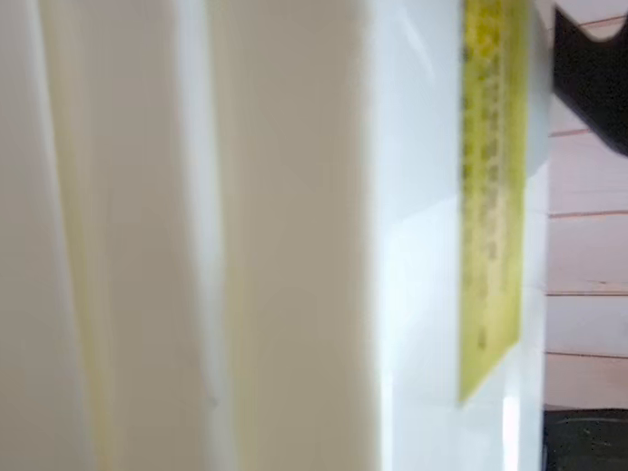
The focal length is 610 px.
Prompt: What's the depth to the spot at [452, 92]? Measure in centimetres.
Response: Roughly 6.9cm.

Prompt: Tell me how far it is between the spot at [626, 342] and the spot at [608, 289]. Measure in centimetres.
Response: approx 5.4cm

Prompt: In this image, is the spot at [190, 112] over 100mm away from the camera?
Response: No.

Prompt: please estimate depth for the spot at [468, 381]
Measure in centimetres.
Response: I'd estimate 8.0cm.

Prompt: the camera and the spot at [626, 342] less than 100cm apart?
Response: Yes.

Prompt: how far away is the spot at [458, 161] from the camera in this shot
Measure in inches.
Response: I'd estimate 2.8in.

